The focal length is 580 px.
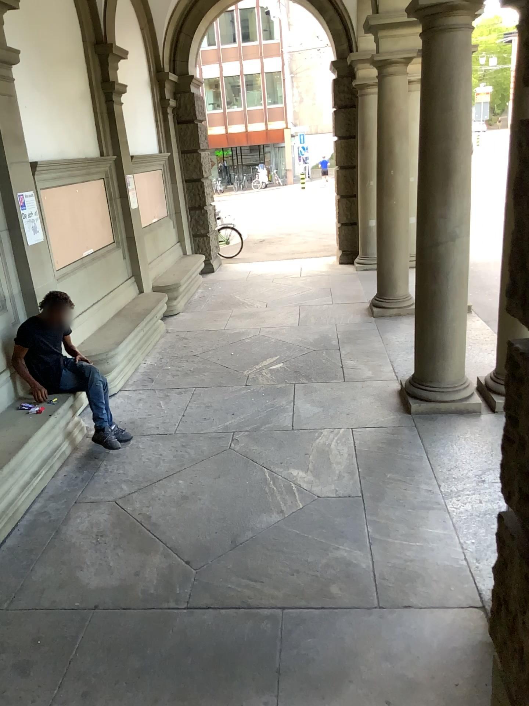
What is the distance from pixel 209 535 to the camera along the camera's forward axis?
3.56 m

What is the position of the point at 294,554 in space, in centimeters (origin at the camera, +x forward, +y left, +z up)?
(334, -18, -119)

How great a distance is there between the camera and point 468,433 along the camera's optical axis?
15.0 ft

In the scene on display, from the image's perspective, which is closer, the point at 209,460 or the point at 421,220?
the point at 209,460

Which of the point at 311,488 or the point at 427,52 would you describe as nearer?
the point at 311,488

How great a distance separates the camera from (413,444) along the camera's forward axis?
175 inches

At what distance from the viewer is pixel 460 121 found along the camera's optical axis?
425 centimetres

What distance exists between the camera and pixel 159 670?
8.69 feet

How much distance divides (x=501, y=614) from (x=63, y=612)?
229 cm

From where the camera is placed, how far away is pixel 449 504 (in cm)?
365

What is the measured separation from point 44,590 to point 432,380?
11.0 ft

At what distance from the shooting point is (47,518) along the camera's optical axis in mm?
3822

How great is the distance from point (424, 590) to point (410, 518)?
23.9 inches

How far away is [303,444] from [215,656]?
203cm

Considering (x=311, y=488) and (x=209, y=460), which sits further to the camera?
(x=209, y=460)

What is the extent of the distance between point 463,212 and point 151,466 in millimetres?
3028

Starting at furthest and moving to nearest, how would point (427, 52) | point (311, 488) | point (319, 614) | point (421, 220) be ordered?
point (421, 220)
point (427, 52)
point (311, 488)
point (319, 614)

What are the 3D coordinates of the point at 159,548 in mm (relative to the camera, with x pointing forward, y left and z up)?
(3461, 613, -1205)

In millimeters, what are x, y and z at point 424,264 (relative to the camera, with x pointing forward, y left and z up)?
(4809, -1325, 662)

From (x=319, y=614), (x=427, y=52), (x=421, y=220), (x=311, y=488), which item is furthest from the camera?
(x=421, y=220)

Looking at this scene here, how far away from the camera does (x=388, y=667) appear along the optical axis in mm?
2578

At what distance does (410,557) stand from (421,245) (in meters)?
2.59

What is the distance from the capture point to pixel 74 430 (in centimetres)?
477
